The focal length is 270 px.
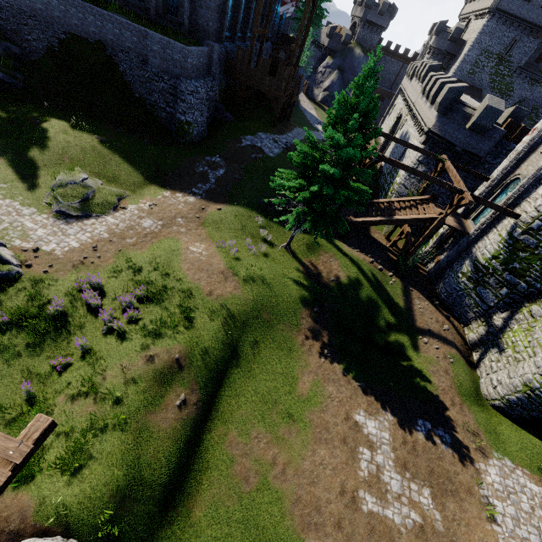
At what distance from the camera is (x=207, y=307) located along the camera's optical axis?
530 inches

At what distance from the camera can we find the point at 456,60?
45562 mm

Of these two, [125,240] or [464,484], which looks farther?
[125,240]

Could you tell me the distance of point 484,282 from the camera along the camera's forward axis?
57.9 ft

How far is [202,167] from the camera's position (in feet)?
71.2

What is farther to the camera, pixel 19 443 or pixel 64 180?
pixel 64 180

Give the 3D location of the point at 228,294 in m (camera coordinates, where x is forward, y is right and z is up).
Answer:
(14.38, -2.27, -1.24)

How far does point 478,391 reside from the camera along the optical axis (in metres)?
15.3

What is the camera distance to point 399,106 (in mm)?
43438

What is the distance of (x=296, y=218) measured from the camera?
14.5 metres

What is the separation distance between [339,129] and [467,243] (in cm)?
1279

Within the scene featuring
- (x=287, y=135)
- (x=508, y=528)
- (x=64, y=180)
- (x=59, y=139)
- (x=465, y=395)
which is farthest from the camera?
(x=287, y=135)

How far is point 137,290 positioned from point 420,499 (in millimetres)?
15002

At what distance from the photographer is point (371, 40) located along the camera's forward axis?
178ft

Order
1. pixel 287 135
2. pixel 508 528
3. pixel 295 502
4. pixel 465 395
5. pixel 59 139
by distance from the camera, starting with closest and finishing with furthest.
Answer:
pixel 295 502 < pixel 508 528 < pixel 465 395 < pixel 59 139 < pixel 287 135

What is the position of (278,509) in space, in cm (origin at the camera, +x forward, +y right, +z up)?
(964, 26, -848)

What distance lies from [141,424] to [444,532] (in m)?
12.0

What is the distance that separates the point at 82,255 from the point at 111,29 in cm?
1854

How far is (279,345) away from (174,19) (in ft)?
90.4

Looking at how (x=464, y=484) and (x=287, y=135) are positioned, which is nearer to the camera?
(x=464, y=484)

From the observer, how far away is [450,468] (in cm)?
1191

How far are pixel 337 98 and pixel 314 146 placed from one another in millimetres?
2098

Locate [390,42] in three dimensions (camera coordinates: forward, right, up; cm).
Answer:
(5597, 2475, 4714)
